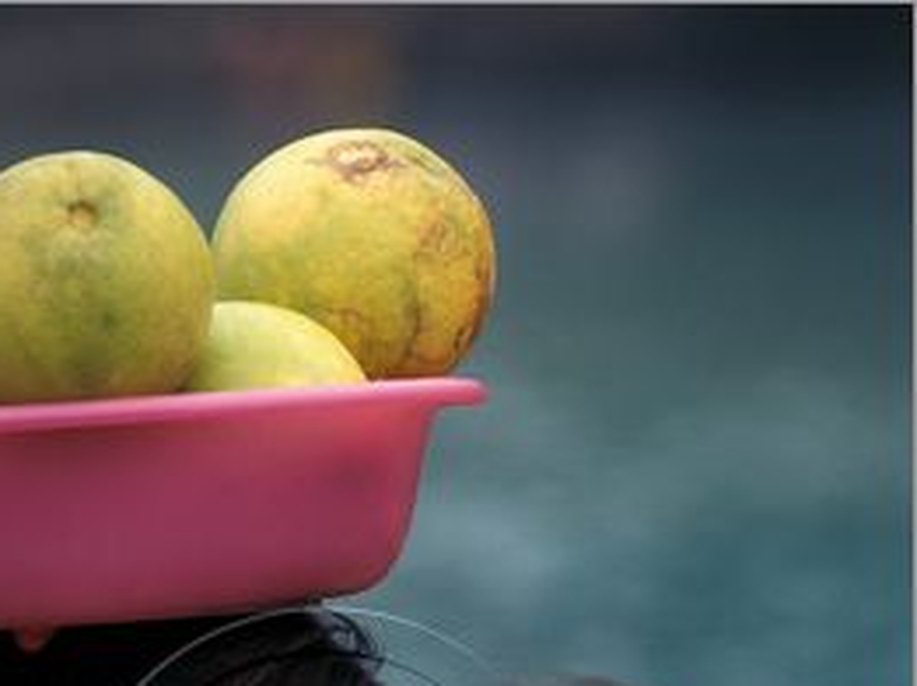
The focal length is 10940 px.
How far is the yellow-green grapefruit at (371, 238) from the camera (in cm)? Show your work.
Edge pixels: (211, 249), (496, 249)
Actual span ≈ 11.9 cm
Apparent span = 496 - 211 = 285 px
Distance = focal length × actual span / apparent span = 10940 × 11.9 / 285 = 456.8 cm
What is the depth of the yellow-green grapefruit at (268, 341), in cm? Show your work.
Edge pixels: (191, 380), (367, 380)
Actual span ≈ 7.2 cm
Apparent span = 367 - 191 = 176 px
Distance = focal length × actual span / apparent span = 10940 × 7.2 / 176 = 447.5 cm
